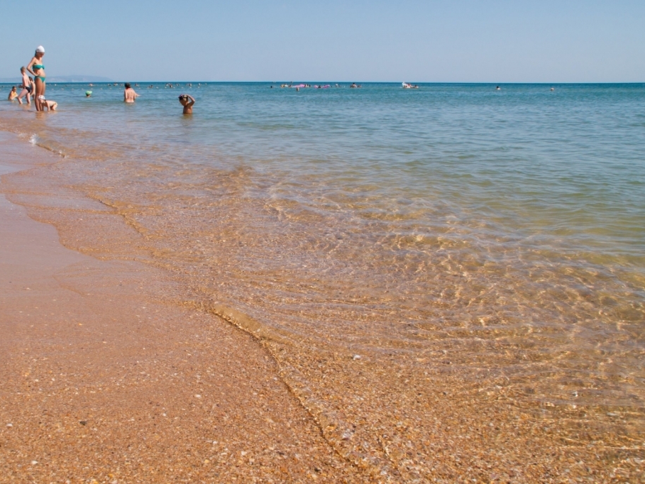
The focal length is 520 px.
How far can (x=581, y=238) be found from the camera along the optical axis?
5511 millimetres

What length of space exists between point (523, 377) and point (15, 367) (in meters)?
2.64

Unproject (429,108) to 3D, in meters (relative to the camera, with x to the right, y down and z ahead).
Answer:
(6.30, -7.84, 31.12)

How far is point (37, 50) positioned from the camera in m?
15.9

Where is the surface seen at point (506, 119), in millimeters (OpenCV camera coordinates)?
(7669, -5095, 22056)

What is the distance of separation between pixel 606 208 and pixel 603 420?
5026 mm

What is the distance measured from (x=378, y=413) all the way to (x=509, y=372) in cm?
93

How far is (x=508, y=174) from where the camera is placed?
914cm

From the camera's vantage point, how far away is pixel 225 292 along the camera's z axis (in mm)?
3739

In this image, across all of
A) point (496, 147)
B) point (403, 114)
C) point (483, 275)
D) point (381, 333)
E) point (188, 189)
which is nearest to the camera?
point (381, 333)

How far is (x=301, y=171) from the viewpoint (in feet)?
29.8

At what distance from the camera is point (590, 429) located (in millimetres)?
2489

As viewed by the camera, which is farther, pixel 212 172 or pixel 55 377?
pixel 212 172

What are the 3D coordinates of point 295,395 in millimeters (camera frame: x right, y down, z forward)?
(-130, 738, 2519)

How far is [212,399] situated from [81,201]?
463cm

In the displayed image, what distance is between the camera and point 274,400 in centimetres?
246

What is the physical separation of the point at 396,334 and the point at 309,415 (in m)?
1.09

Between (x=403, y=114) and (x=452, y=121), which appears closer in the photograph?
(x=452, y=121)

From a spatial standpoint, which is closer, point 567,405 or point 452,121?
point 567,405

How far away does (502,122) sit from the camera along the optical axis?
67.3 feet

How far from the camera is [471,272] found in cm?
445

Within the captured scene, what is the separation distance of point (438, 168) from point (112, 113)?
18.6 meters

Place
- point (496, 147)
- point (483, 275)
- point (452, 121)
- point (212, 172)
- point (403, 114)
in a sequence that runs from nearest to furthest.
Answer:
point (483, 275) < point (212, 172) < point (496, 147) < point (452, 121) < point (403, 114)
